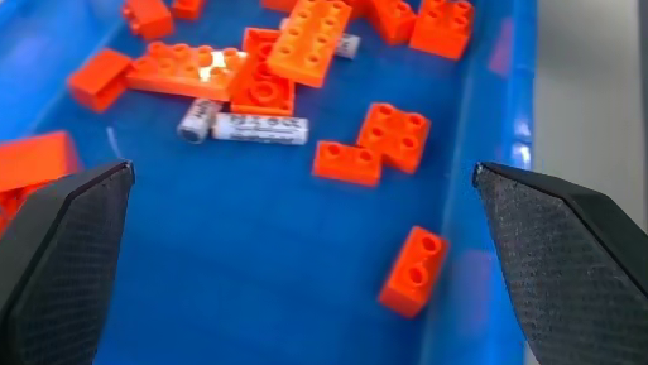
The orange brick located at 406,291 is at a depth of 18.7 cm.
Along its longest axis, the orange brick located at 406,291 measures 3.4 cm.
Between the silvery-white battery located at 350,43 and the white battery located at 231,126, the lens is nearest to the white battery.
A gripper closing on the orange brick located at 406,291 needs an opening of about 1.6 cm.
